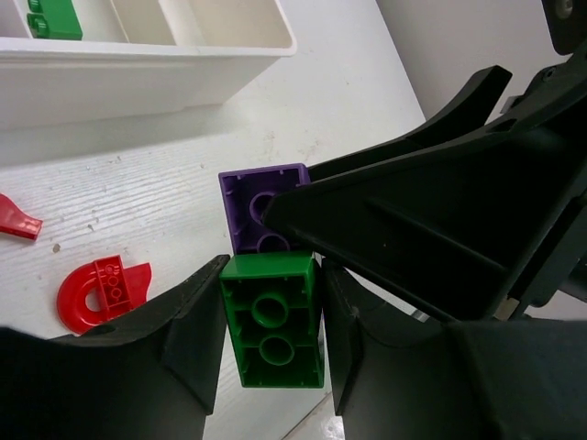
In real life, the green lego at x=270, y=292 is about 0.050 m long.
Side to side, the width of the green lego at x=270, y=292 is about 0.033 m.
